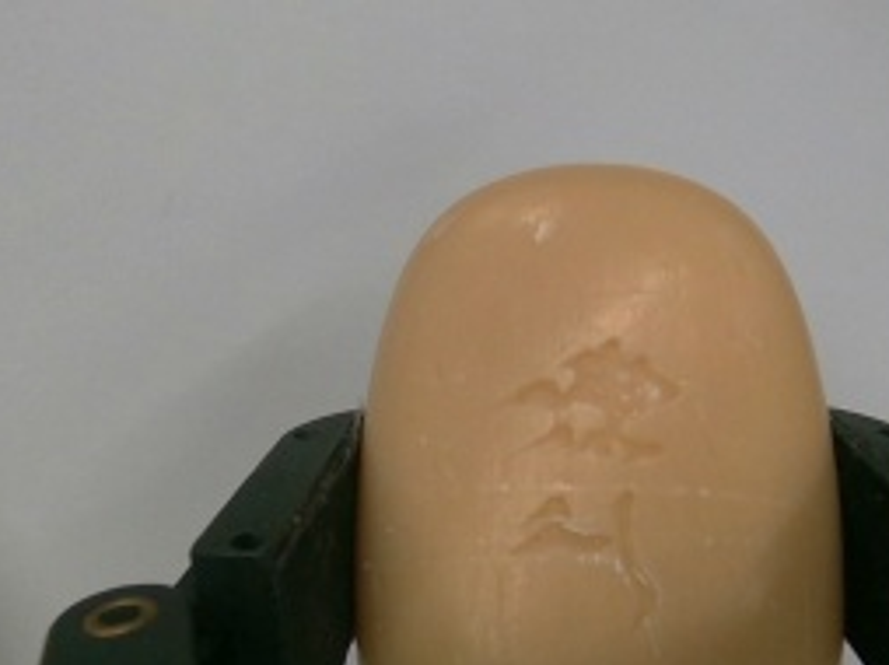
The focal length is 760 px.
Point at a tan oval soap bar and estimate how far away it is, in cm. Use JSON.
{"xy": [603, 568], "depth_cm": 7.3}
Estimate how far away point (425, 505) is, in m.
0.078
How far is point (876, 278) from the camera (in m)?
0.194
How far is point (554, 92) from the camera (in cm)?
22.0
